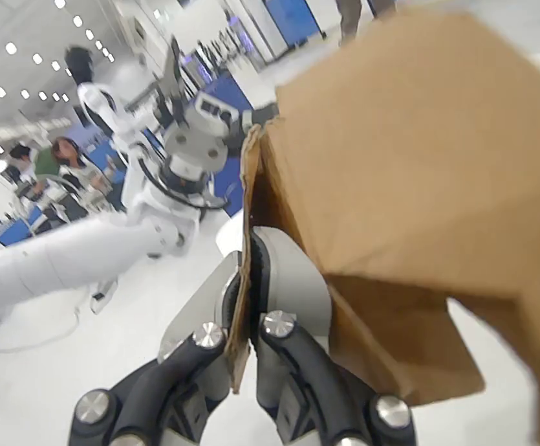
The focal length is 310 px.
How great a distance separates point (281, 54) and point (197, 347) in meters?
6.29

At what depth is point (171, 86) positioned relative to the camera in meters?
0.31

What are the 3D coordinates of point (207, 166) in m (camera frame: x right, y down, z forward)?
(-0.070, -0.069, 0.357)

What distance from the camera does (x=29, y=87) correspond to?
17.914 ft

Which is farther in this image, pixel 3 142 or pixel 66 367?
pixel 3 142

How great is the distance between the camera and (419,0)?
11.908 ft

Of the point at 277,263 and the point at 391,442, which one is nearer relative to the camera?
the point at 391,442

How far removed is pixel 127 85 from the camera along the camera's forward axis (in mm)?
5774

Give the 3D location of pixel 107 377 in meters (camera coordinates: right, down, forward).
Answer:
(-0.971, 0.925, 1.695)

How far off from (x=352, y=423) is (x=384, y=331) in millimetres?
47

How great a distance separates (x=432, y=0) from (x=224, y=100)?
336.0 centimetres

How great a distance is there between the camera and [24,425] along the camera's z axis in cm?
167.6

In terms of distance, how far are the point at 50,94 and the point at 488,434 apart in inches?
297.93

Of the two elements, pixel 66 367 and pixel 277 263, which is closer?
pixel 277 263

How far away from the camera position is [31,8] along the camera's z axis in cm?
459.4

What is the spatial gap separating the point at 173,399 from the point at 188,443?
0.47 inches

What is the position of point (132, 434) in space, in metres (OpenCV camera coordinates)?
(-0.027, 0.043, 0.056)

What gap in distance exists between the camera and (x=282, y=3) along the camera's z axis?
5119mm

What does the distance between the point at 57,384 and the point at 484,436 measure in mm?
2501

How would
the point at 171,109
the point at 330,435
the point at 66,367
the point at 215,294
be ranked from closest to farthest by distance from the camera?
the point at 330,435
the point at 215,294
the point at 171,109
the point at 66,367

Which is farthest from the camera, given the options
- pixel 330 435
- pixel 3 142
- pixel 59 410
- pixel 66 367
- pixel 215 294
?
pixel 3 142

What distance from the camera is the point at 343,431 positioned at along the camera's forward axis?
6.1 cm

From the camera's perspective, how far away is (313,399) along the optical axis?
6.9 centimetres
